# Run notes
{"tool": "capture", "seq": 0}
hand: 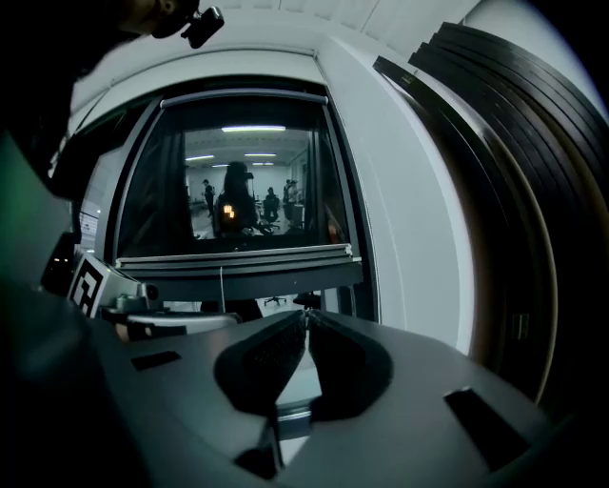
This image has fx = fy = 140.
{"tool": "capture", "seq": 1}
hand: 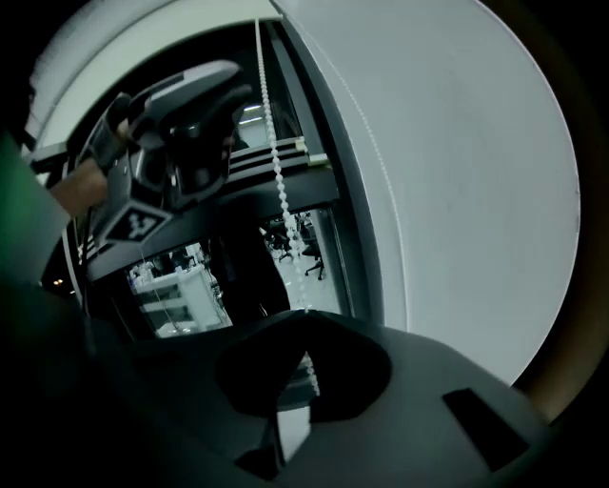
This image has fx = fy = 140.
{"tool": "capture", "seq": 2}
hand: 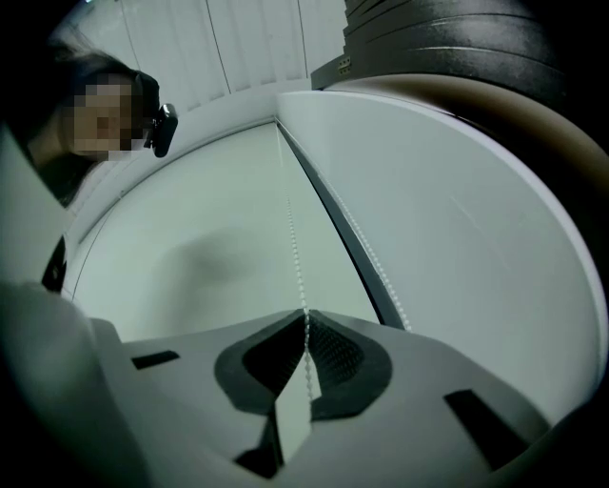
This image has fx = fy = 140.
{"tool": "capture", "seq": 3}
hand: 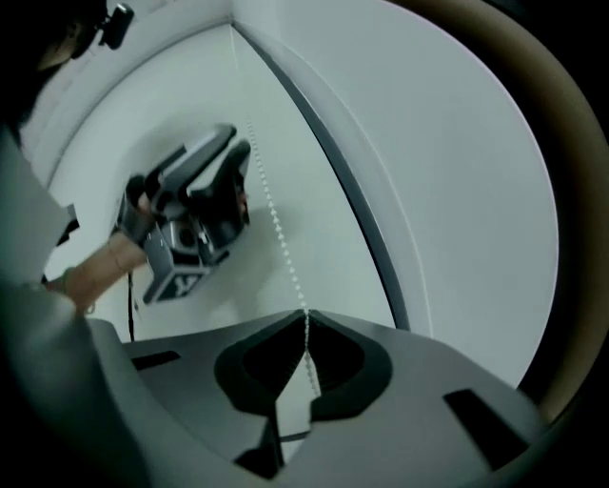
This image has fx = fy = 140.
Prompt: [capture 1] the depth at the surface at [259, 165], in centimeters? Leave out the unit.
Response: 23.5

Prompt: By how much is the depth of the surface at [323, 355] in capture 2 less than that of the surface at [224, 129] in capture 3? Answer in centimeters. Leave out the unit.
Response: 2.3

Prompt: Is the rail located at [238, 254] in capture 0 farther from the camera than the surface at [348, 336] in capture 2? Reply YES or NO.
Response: YES

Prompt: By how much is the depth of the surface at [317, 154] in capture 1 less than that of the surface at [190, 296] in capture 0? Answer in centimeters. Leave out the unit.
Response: 9.5

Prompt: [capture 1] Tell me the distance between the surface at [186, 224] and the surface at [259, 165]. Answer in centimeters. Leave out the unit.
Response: 17.8

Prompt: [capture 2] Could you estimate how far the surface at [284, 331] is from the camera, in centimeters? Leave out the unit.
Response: 7.9

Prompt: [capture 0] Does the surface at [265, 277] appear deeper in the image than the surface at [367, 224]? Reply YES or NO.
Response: NO

